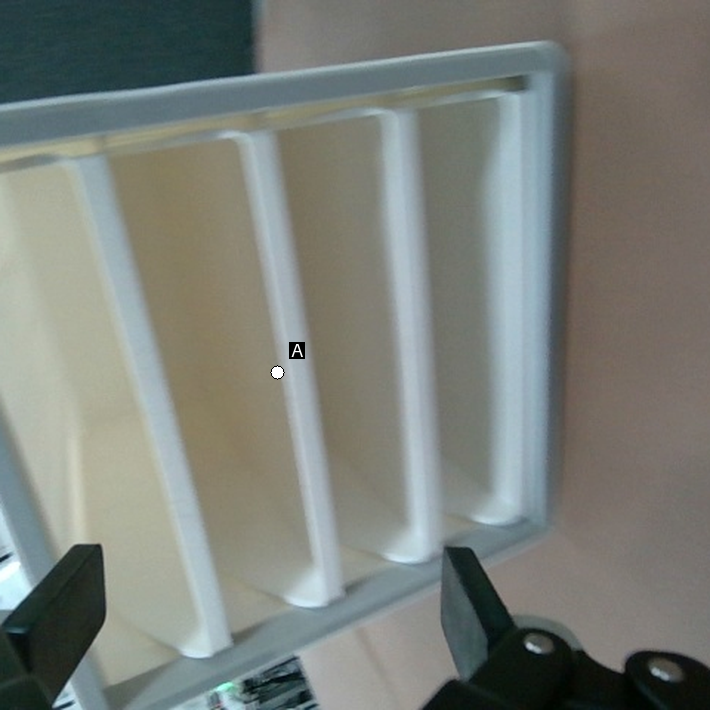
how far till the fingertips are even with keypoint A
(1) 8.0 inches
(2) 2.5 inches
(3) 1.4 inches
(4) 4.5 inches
(4)
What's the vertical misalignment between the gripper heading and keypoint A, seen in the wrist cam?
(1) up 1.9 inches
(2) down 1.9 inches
(1)
